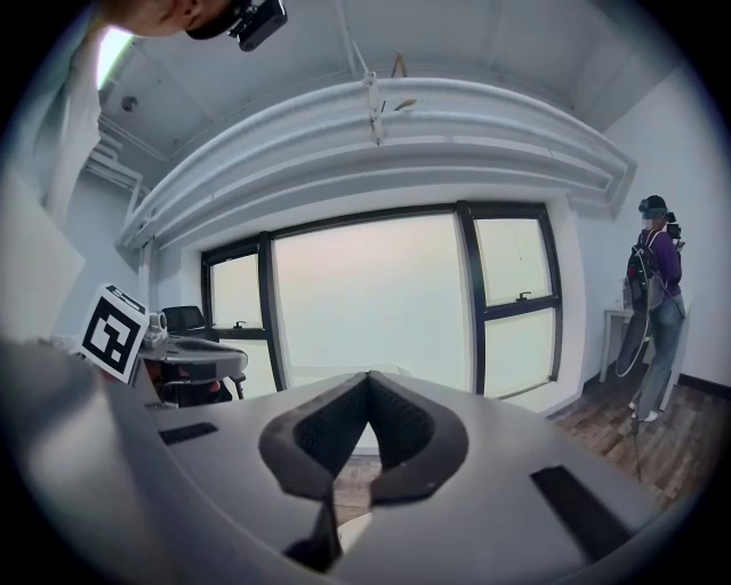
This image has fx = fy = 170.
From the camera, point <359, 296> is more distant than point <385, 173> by 1.1ft.
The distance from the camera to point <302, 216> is 4.1ft.
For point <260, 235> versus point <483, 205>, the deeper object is point <260, 235>.
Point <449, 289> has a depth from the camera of 4.2ft.
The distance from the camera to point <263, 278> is 4.5ft.
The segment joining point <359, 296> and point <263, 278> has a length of 2.8ft.
